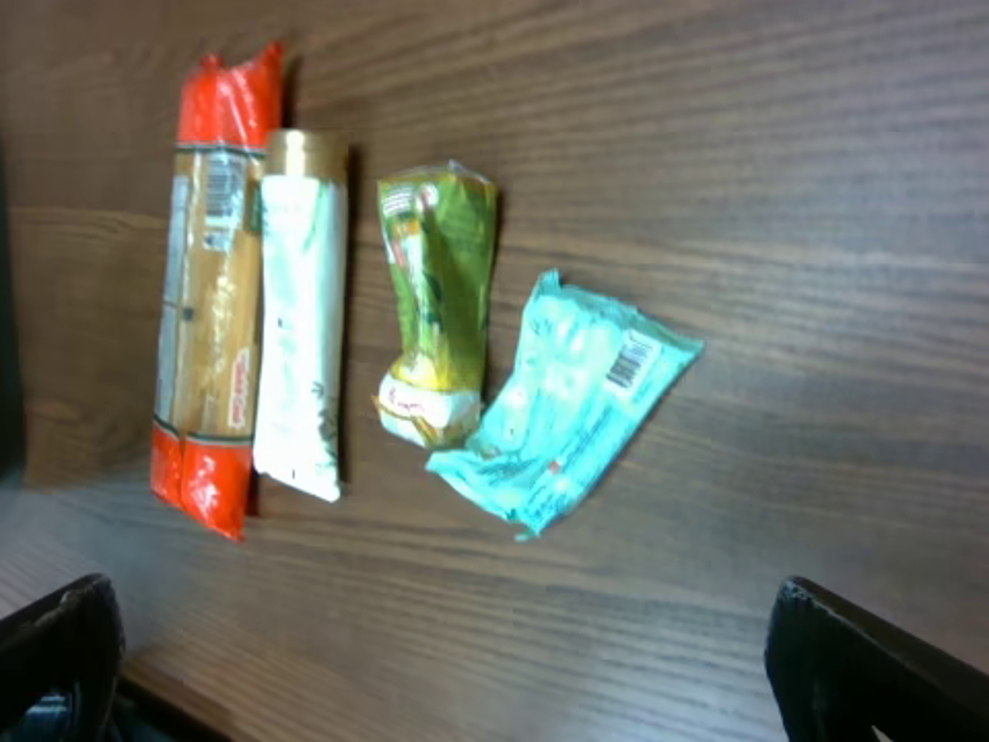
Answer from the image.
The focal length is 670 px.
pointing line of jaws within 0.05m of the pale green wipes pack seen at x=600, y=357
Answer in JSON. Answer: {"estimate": false}
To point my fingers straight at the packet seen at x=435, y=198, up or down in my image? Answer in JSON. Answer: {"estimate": "up"}
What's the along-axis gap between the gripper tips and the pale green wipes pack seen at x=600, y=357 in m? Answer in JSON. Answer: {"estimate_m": 0.212}
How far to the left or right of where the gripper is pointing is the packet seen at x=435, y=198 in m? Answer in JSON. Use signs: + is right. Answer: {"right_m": -0.004}
